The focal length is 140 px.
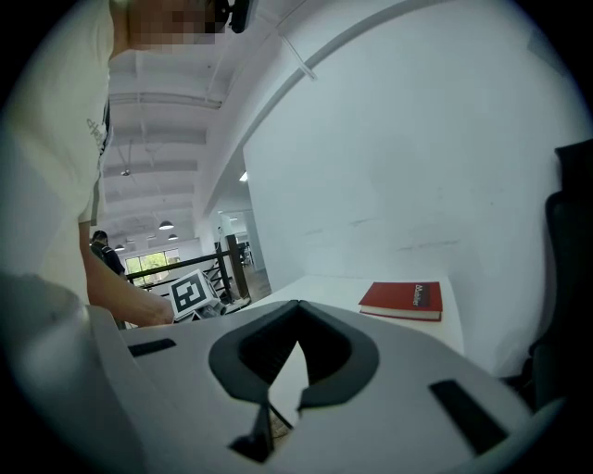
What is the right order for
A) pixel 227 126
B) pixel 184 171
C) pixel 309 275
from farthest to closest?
pixel 184 171
pixel 227 126
pixel 309 275

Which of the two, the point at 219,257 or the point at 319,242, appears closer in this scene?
the point at 319,242

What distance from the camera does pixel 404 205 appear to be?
18.37 inches

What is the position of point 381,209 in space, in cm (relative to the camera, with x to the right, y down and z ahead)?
(35.0, -11.0, 53.7)

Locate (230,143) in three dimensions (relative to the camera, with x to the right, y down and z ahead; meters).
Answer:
(-0.803, -1.100, 1.395)

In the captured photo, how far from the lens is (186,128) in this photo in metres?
1.889

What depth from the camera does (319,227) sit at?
0.790 m

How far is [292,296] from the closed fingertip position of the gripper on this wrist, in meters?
0.591

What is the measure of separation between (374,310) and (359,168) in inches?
22.24

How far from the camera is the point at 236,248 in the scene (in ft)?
7.245

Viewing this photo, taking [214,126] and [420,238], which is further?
[214,126]

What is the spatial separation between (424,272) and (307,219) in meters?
0.653

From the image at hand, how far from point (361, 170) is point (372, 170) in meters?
0.047

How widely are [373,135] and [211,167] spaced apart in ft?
8.272

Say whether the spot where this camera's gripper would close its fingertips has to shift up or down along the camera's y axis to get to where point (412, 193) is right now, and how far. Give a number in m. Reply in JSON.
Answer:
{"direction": "up", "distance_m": 0.212}

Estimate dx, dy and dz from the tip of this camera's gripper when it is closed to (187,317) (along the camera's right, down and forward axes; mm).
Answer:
(-149, 62, 45)

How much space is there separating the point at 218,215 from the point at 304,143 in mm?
4186

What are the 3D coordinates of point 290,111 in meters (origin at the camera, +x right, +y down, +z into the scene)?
(-0.051, -0.836, 0.763)

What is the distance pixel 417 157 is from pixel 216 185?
243.8 centimetres

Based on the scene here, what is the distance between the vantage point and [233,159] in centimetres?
147.2

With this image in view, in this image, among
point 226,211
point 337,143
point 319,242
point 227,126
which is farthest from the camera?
point 226,211

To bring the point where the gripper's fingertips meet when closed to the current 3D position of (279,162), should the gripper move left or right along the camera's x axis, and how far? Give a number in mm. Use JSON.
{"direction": "left", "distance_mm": 126}

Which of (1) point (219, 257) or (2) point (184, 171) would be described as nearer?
(1) point (219, 257)

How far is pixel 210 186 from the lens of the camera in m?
2.237

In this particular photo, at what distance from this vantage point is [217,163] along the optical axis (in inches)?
71.32

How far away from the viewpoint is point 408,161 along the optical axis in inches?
16.54

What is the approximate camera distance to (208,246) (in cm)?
414.1
